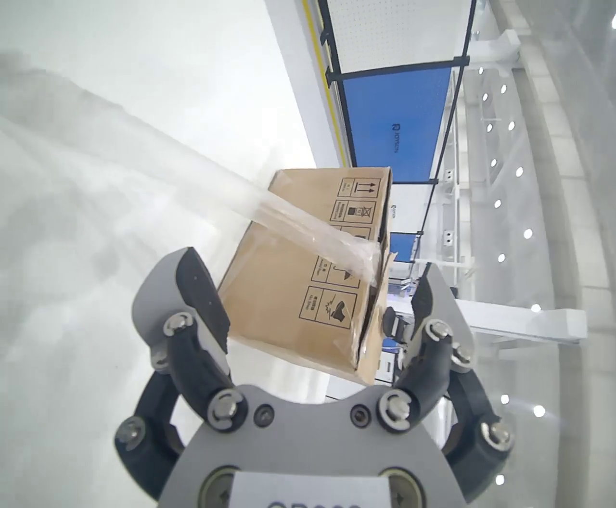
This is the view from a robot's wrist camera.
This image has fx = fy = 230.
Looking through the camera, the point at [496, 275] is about 16.8 ft away.
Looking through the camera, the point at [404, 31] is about 5.2 ft away.
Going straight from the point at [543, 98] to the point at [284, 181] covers 22.2 ft.
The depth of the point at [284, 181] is 1.1 ft.
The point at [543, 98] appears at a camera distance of 13.5 ft.
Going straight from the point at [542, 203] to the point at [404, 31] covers 15.5 ft.
